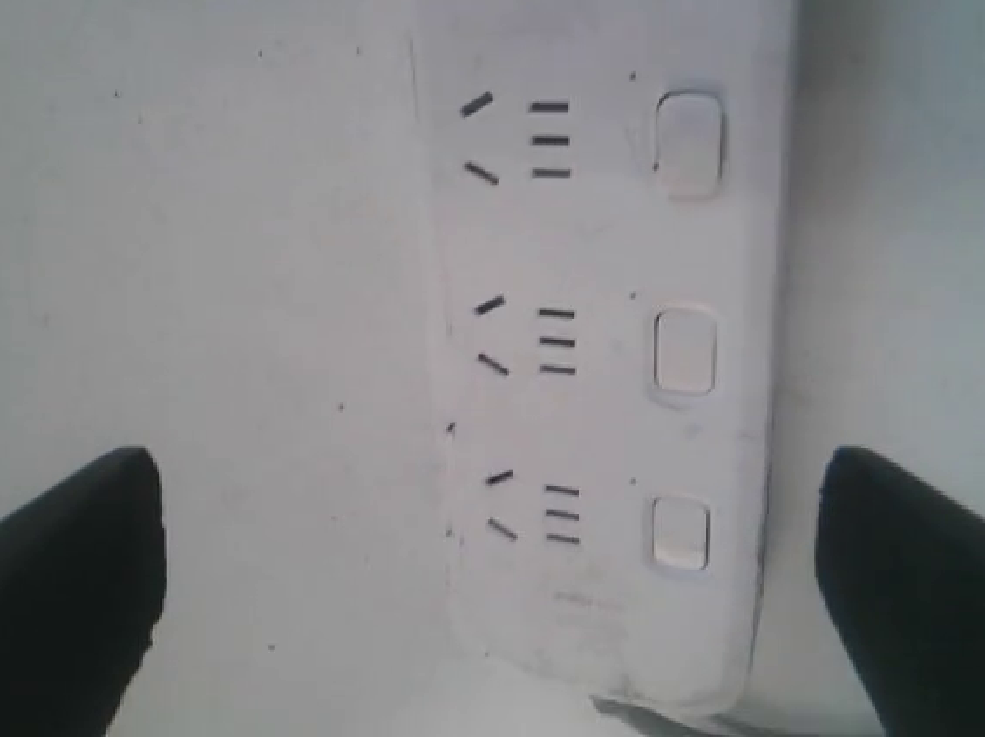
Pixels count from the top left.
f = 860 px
Prompt: If this photo were flipped upside down, would the switch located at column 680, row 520 appear below the power strip? Answer in JSON.
Response: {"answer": "no"}

Prompt: Reading the image from its top edge downward, does the switch come before the power strip? Answer in JSON.
Response: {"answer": "no"}

